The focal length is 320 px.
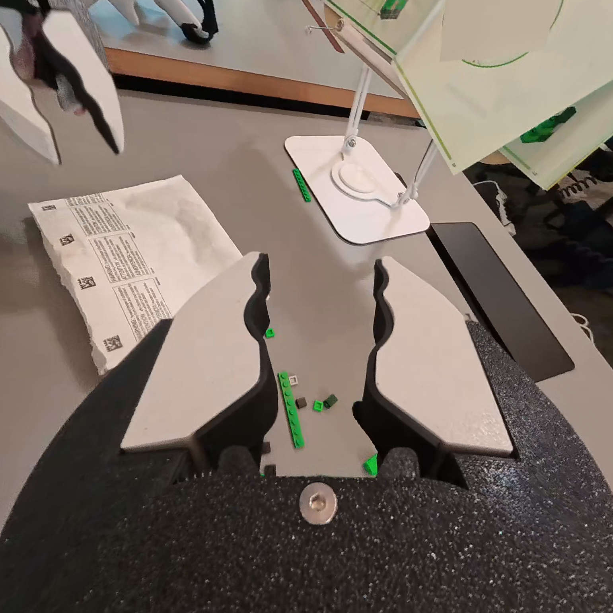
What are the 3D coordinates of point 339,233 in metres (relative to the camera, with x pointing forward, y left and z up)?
(0.413, -0.045, 0.098)

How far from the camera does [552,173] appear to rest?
0.865ft

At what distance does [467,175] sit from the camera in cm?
198.2

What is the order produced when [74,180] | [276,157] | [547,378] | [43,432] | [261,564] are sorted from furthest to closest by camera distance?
[276,157]
[547,378]
[74,180]
[43,432]
[261,564]

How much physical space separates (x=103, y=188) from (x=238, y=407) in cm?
38.4

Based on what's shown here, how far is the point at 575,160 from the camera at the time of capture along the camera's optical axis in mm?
251

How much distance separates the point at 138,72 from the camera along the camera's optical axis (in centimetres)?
43.7

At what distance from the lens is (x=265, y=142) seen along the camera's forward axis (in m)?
0.474

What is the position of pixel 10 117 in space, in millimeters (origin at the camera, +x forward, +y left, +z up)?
(198, 181, 118)

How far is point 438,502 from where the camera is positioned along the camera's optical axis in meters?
0.051

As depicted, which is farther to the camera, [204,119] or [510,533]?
[204,119]

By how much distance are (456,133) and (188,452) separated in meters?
0.311

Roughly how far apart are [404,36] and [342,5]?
0.110 metres

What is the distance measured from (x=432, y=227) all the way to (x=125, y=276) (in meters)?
0.410

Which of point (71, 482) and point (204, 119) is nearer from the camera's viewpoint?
point (71, 482)

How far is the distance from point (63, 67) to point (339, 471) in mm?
369

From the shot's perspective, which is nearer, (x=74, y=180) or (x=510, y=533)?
(x=510, y=533)

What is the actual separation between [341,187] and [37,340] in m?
0.380

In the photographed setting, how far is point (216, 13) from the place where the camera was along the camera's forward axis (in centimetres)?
55.3

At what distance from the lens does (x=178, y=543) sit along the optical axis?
4.9cm

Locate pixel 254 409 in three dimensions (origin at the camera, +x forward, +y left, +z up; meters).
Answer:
(0.072, 0.011, -0.022)

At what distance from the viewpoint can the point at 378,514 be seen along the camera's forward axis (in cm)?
5.0

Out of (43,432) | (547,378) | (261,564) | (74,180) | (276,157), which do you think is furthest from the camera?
(276,157)
